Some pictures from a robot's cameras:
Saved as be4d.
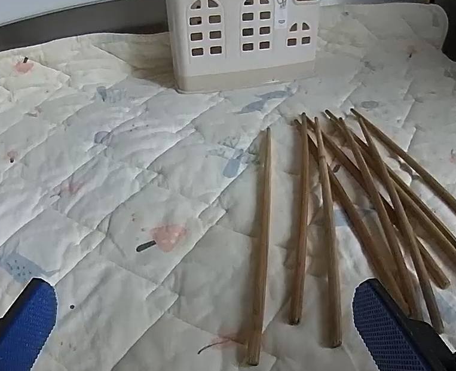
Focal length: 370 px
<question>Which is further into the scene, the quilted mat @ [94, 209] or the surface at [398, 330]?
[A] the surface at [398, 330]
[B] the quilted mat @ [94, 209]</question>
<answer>[B] the quilted mat @ [94, 209]</answer>
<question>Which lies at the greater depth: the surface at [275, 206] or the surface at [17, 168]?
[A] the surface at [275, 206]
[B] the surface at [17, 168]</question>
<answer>[B] the surface at [17, 168]</answer>
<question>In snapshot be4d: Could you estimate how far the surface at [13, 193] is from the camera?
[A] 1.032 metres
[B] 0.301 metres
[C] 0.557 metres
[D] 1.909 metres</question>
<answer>[B] 0.301 metres</answer>
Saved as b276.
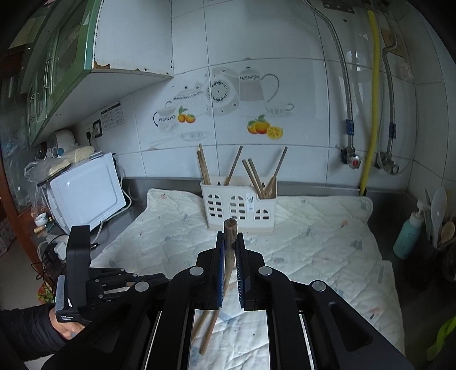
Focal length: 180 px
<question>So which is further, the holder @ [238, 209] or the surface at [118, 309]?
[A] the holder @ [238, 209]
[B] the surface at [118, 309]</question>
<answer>[A] the holder @ [238, 209]</answer>
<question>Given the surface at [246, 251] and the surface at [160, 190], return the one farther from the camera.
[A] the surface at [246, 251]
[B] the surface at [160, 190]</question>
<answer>[B] the surface at [160, 190]</answer>
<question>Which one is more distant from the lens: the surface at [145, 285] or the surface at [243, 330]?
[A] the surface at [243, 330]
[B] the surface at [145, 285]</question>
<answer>[A] the surface at [243, 330]</answer>
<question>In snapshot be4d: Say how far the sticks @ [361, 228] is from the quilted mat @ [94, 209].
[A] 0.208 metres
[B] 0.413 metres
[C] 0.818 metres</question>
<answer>[A] 0.208 metres</answer>
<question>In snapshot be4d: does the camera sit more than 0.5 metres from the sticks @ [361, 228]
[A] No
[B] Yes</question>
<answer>[A] No</answer>
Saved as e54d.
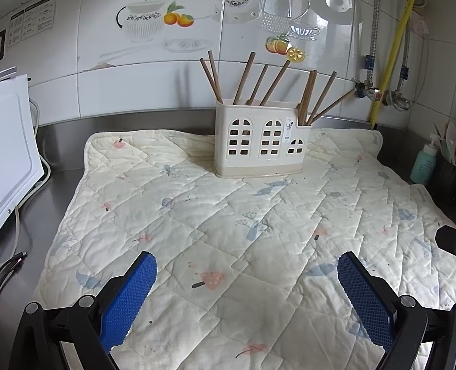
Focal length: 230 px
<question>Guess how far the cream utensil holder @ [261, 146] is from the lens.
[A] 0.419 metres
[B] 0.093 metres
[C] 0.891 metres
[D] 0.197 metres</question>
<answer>[A] 0.419 metres</answer>
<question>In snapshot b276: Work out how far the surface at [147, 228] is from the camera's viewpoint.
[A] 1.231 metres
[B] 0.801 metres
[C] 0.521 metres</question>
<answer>[C] 0.521 metres</answer>
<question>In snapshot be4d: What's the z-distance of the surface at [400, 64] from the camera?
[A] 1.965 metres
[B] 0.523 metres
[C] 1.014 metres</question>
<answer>[B] 0.523 metres</answer>
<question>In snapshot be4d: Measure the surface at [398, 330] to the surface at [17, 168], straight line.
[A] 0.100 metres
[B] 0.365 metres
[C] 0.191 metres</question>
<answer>[B] 0.365 metres</answer>
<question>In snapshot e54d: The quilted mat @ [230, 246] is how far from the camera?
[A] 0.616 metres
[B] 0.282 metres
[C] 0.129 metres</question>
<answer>[B] 0.282 metres</answer>
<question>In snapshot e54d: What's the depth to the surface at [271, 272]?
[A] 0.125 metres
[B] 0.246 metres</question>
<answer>[B] 0.246 metres</answer>
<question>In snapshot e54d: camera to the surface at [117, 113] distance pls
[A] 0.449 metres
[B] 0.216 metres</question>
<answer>[A] 0.449 metres</answer>
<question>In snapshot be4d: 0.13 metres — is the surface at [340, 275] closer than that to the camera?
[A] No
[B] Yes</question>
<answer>[A] No</answer>
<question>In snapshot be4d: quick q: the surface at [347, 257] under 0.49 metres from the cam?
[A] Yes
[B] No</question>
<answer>[A] Yes</answer>
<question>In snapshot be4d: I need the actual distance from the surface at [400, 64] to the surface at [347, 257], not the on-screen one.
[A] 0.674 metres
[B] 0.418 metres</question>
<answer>[B] 0.418 metres</answer>
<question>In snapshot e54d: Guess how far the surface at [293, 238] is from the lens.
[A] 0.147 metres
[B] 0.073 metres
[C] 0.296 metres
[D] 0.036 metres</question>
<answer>[C] 0.296 metres</answer>
